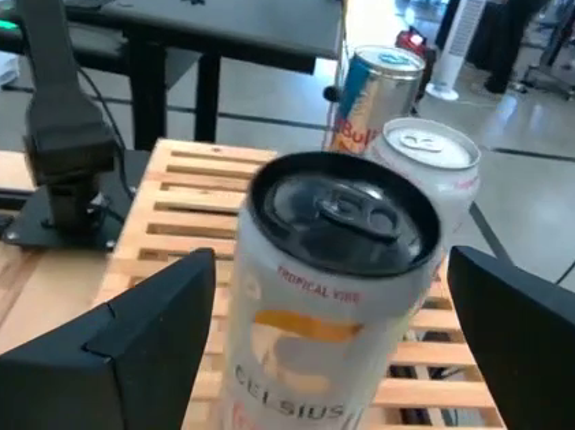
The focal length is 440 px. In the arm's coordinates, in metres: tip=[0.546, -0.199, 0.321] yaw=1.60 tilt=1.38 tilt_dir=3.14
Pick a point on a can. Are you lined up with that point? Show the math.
Can: at (385, 68)
Spot straight below the gripper: (338, 260)
Offset right in the image ≈ 0.054 m
Offset up in the image ≈ 0.221 m
Image right, in the arm's axes = (cos(yaw), sin(yaw)) = (cos(1.60), sin(1.60)) = (-0.029, 1.000)
Image up, in the arm's axes = (-sin(yaw), cos(yaw)) = (-1.000, -0.029)
Move = offset right · image right + offset up · image up = 0.054 · (-0.029, 1.000) + 0.221 · (-1.000, -0.029) = (-0.223, 0.048) m
Goal = tip + move = (0.546, -0.199) + (-0.223, 0.048) = (0.323, -0.151) m
Distance to move = √((-0.223)² + 0.048²) = 0.228 m
Lined up (within 0.02 m)? 0.228 ≥ 0.02, so no
